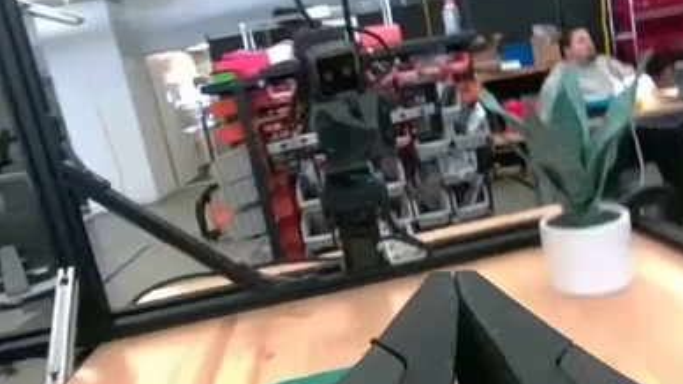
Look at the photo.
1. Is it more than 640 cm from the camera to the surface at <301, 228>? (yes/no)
no
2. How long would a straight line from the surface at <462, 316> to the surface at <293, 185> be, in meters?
Somewhere around 2.592 m.
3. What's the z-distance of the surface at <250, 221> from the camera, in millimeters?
It's 2789 mm away.
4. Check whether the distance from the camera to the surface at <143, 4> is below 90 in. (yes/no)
no
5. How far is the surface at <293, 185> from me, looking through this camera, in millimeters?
Depth: 2666 mm.
